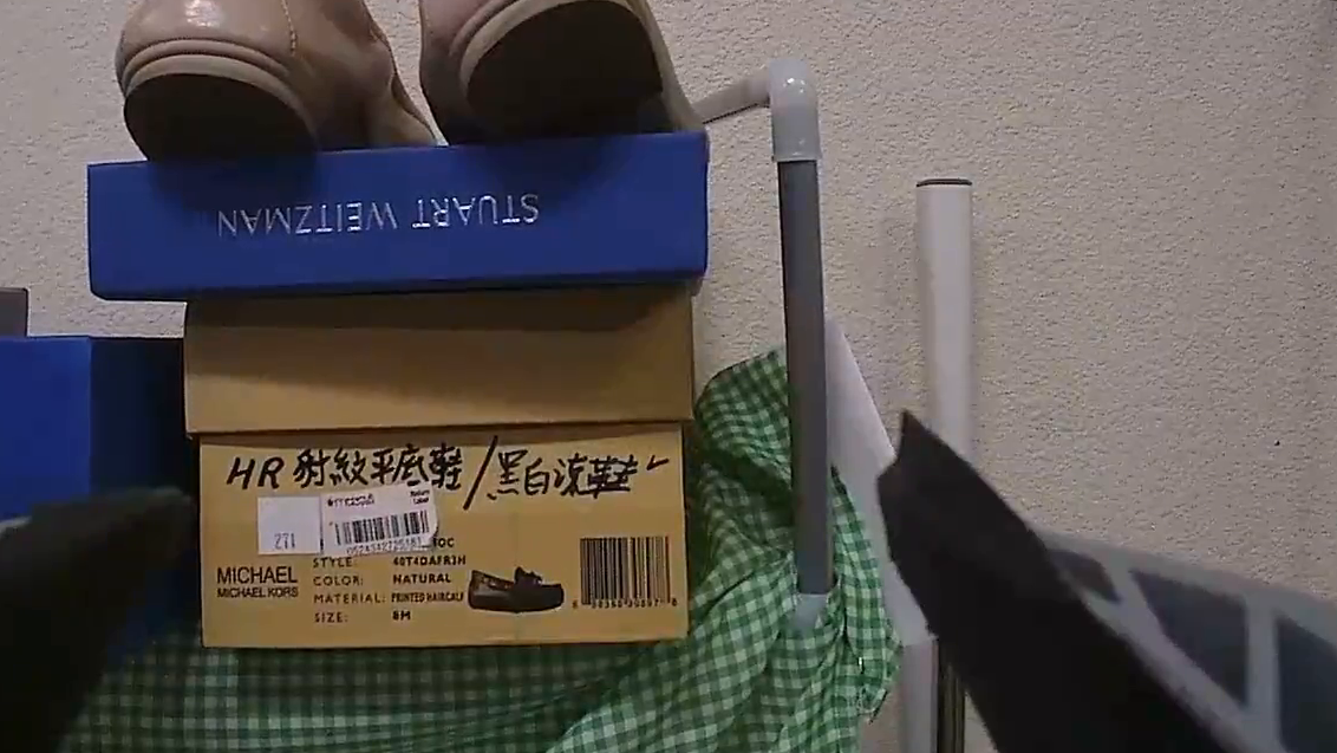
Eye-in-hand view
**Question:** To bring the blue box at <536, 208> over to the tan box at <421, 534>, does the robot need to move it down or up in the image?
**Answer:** Down

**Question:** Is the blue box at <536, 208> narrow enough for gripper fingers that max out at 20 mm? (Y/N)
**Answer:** N

